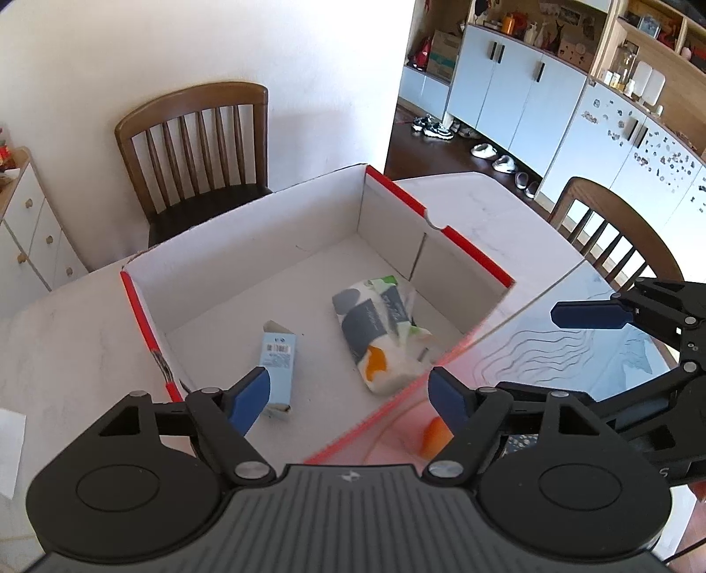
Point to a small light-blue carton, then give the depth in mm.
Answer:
[277,366], 277 mm

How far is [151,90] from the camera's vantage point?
2.145 feet

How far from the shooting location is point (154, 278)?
0.260 metres

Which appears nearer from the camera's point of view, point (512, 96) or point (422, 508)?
point (422, 508)

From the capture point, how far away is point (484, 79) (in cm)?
181.8

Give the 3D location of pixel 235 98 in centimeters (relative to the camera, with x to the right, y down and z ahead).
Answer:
(-32.2, -54.7, 77.3)

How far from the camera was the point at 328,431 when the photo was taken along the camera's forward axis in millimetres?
277

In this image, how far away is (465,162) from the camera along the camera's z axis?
2.163 m

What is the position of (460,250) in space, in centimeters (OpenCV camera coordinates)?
(10.5, -4.1, 30.0)

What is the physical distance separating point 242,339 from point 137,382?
12.3 cm

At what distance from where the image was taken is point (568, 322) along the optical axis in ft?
0.593

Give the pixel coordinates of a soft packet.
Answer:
[379,331]

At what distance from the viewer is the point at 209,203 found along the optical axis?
3.057 ft

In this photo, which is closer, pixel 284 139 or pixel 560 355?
pixel 560 355

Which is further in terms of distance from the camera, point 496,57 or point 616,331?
point 496,57

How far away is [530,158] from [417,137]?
0.885m

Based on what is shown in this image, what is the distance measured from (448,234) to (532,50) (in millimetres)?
2094

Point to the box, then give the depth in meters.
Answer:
(247, 247), 0.320 meters

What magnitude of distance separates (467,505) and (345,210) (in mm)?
361

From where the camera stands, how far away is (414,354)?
28.8cm
